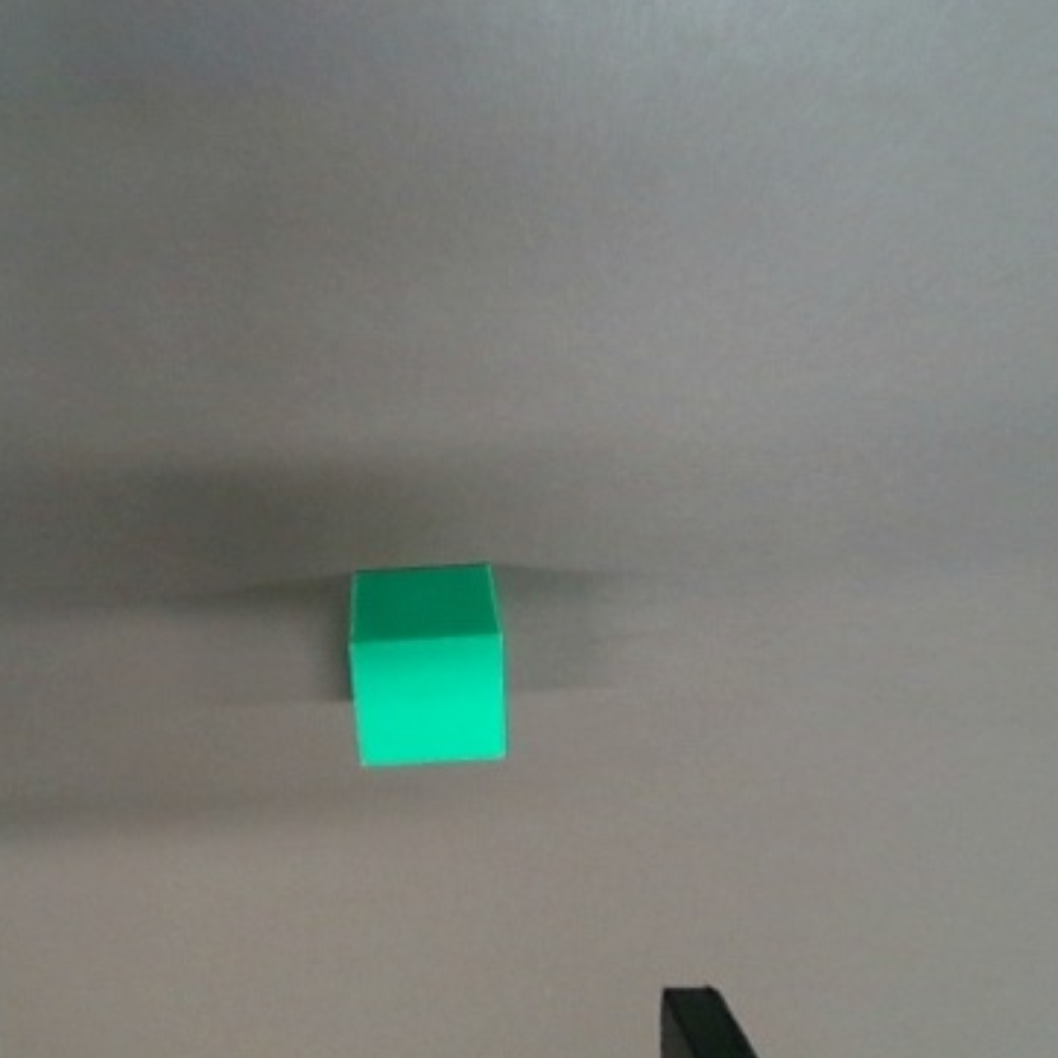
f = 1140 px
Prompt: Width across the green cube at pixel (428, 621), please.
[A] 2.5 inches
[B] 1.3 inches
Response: [B]

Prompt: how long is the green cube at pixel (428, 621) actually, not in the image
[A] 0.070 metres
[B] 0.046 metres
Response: [B]

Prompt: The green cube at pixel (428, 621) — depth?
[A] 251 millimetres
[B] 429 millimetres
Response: [A]

